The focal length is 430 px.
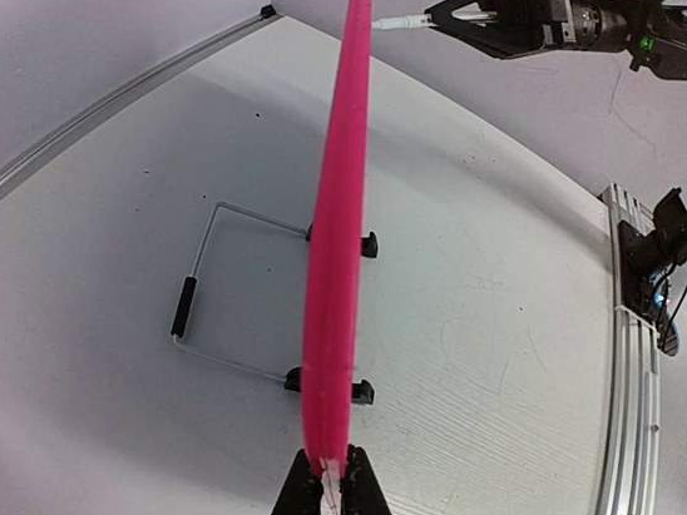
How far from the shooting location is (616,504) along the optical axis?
0.352 meters

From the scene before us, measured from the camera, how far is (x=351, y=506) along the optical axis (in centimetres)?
6.7

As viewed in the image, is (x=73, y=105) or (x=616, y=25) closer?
(x=616, y=25)

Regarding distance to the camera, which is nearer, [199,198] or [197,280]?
[197,280]

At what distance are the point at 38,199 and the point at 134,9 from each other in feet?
0.905

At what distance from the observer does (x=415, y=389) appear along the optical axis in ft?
1.241

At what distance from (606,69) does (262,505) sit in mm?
772

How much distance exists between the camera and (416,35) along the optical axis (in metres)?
0.689

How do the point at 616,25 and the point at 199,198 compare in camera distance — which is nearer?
the point at 616,25

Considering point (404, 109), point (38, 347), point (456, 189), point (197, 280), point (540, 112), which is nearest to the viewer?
point (38, 347)

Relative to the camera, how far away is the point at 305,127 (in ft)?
1.766

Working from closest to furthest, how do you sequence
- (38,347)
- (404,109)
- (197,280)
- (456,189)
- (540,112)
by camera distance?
(38,347), (197,280), (456,189), (404,109), (540,112)

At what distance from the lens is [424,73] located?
73.4cm

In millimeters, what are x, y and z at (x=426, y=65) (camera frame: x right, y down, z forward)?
(155, -351, 721)

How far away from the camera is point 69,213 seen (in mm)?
362

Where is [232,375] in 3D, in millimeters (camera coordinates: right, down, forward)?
(-91, 97, 334)

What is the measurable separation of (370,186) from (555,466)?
38.5 centimetres

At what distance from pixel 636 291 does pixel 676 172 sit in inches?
11.27

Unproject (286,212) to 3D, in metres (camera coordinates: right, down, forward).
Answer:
(-0.060, -0.048, 0.447)

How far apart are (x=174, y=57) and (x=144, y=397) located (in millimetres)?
505

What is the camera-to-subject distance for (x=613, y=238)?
0.632 metres

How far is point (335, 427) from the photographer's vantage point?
0.065 meters

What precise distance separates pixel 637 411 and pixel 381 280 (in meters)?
0.378
